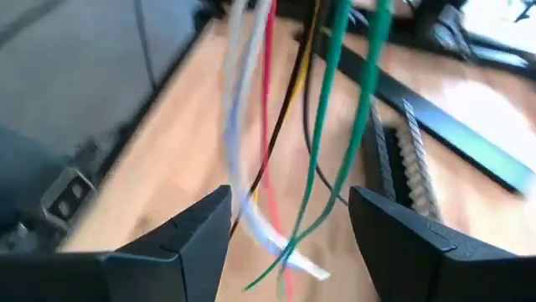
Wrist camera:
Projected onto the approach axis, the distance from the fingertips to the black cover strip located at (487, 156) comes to 0.237 m.
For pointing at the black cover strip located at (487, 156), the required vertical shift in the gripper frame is down.
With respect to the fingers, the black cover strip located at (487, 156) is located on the right.
